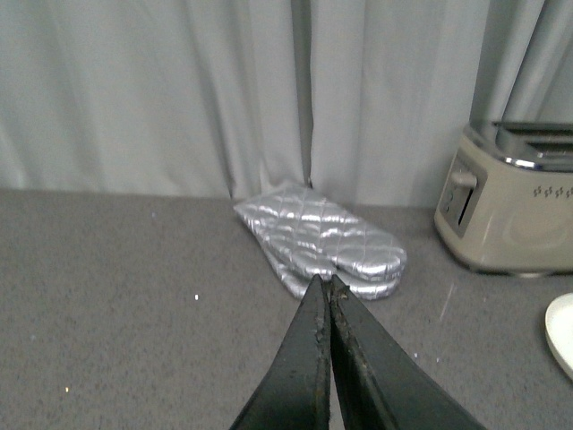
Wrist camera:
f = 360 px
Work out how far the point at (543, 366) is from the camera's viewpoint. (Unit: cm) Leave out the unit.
40.4

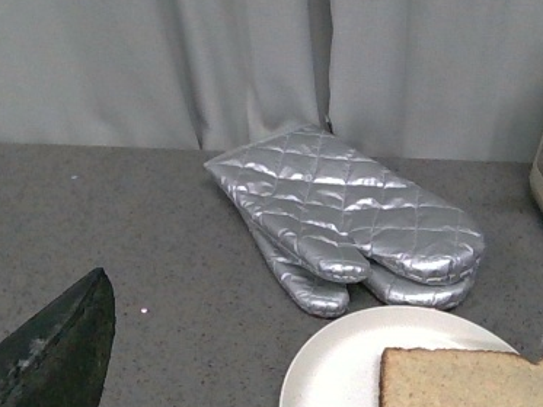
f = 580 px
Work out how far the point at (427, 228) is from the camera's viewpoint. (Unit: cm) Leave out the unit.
50.0

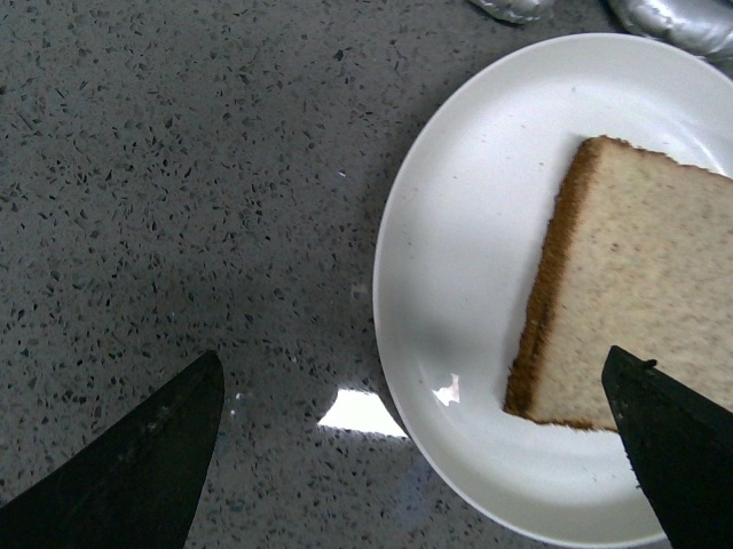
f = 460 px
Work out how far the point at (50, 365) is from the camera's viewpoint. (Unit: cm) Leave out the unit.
14.2

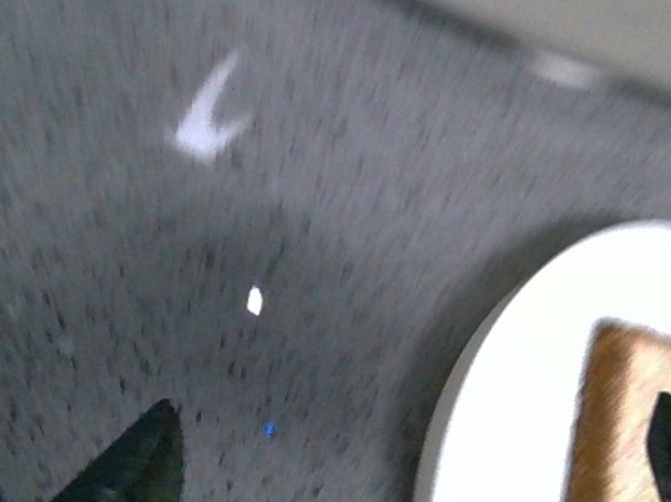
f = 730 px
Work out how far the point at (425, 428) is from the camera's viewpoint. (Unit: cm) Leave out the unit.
19.9

